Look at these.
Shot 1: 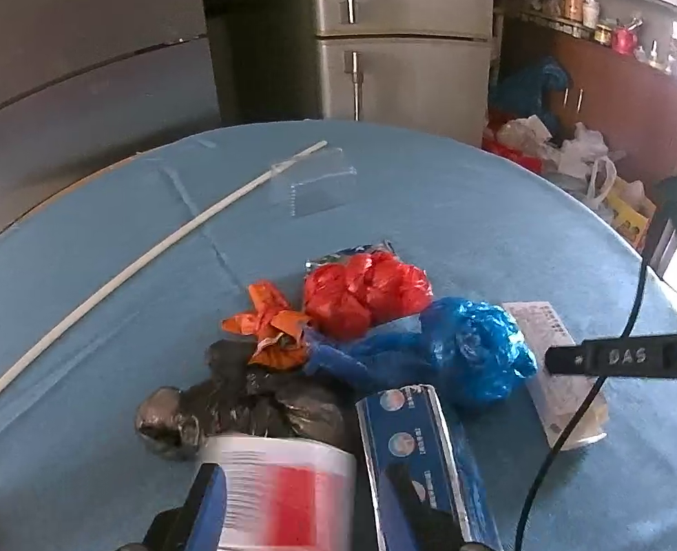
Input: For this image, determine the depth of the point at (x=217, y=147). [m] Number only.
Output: 0.605
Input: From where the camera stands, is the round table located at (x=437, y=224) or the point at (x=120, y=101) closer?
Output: round table located at (x=437, y=224)
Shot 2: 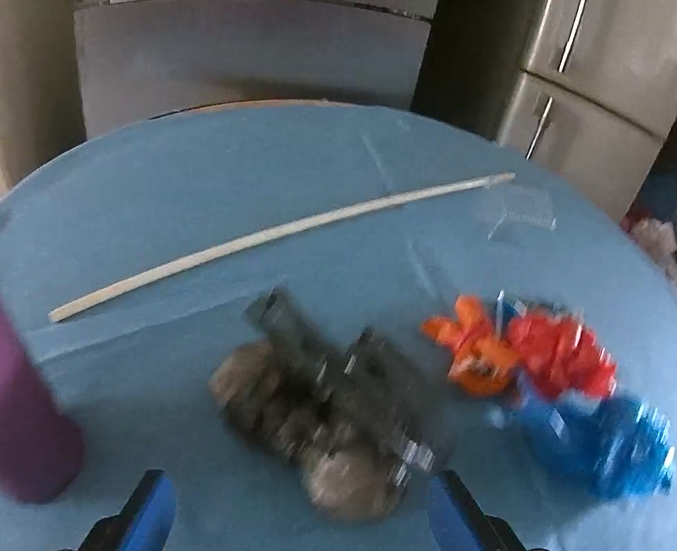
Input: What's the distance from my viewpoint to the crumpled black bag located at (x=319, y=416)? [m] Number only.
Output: 0.187
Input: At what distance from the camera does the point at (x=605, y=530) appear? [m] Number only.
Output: 0.209
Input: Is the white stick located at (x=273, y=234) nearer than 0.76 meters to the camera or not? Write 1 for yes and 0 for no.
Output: 1
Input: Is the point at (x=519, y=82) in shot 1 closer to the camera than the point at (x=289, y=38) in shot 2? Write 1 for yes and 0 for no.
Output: 0
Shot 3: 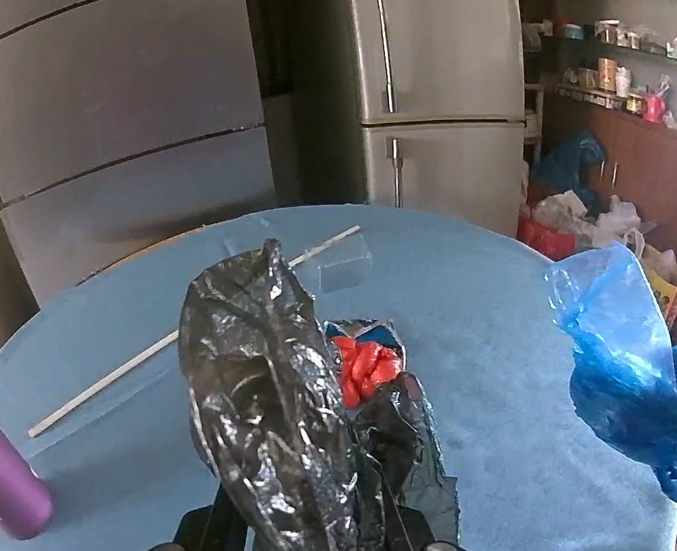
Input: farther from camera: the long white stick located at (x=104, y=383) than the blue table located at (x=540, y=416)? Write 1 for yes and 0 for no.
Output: 1
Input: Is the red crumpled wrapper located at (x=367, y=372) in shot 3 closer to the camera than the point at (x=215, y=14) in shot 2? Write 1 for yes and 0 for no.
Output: 1
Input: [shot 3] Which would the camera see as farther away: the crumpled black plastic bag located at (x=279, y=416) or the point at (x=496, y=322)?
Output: point at (x=496, y=322)
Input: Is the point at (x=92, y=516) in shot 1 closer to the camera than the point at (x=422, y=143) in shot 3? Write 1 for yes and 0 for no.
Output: 1
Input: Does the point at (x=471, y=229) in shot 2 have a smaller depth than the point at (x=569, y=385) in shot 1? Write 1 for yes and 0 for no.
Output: 0
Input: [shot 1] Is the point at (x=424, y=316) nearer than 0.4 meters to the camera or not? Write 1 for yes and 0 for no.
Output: 1
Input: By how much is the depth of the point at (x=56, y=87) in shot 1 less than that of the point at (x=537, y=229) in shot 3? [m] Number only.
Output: 0.714
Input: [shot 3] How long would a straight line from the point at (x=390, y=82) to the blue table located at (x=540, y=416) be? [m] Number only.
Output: 0.813
